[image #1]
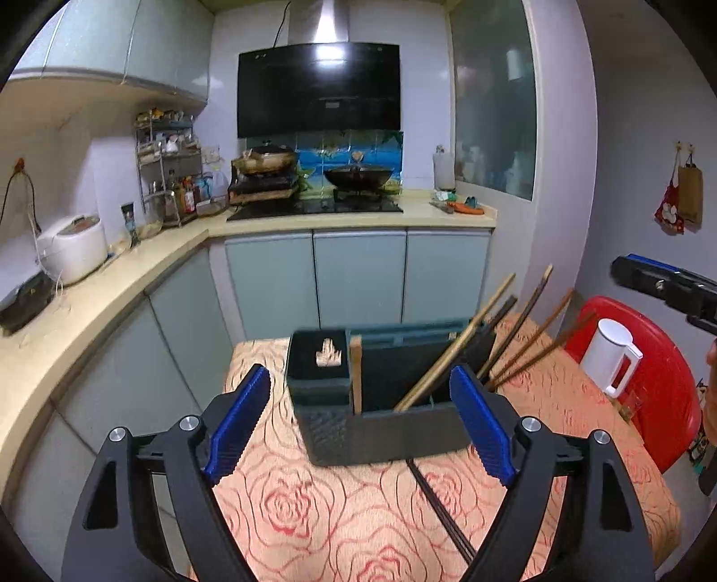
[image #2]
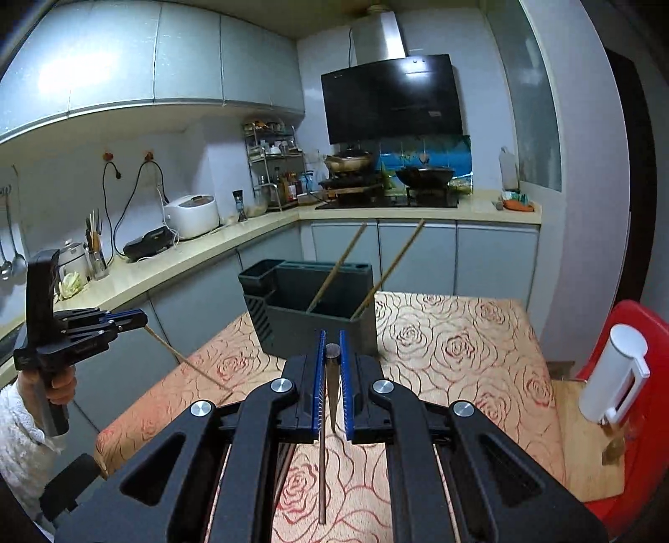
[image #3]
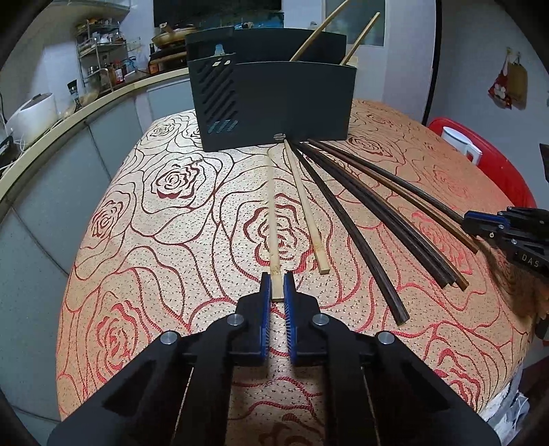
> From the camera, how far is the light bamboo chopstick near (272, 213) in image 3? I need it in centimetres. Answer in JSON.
{"answer_cm": 17.6}
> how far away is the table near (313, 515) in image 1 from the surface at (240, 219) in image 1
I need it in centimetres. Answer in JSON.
{"answer_cm": 107.8}
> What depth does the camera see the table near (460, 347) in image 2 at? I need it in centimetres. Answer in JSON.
{"answer_cm": 39.7}
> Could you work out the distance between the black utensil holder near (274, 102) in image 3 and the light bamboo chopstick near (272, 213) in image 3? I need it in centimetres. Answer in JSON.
{"answer_cm": 14.9}
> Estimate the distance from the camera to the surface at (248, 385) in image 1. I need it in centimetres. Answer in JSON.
{"answer_cm": 9.6}
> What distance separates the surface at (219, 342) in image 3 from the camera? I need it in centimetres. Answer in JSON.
{"answer_cm": 6.7}
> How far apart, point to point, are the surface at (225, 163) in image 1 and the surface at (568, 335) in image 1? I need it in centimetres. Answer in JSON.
{"answer_cm": 165.7}
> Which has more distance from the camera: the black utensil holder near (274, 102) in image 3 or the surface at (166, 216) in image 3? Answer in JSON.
{"answer": "black utensil holder near (274, 102) in image 3"}
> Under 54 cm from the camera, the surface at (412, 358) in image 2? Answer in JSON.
{"answer": true}
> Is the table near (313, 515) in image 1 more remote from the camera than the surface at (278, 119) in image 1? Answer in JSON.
{"answer": false}
